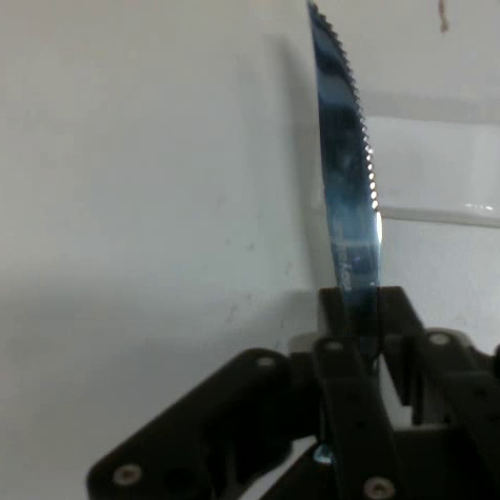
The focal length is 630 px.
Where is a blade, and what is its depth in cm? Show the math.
Position in the image: (354, 216)
Endpoints: (324, 186), (374, 179)
Apparent size = √((374 − 324)² + (186 − 179)²) = 50 px
Actual size ≈ 1.5 cm
Distance from the camera = focal length × actual size ÷ apparent size = 630 × 1.5 ÷ 50 = 18.9 cm
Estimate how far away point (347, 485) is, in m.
0.092
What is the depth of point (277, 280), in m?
0.226
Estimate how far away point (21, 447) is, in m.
0.229
